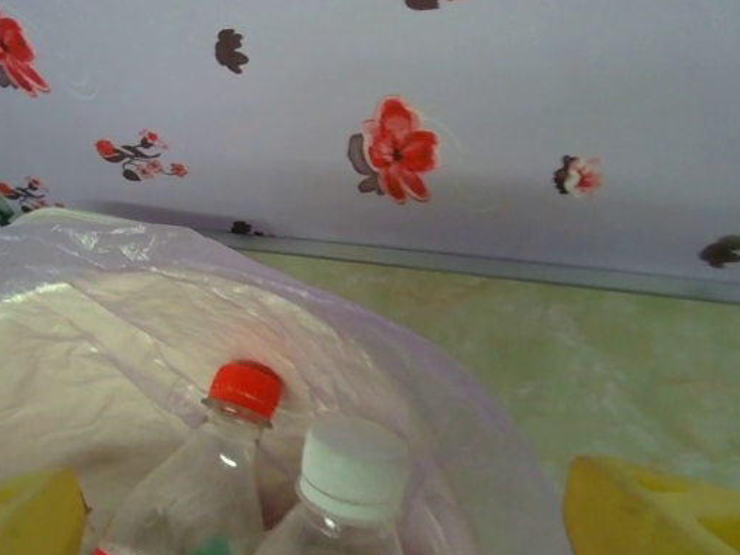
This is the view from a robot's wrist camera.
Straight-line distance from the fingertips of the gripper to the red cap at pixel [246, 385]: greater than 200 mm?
no
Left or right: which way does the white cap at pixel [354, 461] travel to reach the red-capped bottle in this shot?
left
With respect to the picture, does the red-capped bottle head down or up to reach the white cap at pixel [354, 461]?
up
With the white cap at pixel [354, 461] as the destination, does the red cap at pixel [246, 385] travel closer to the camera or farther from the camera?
closer
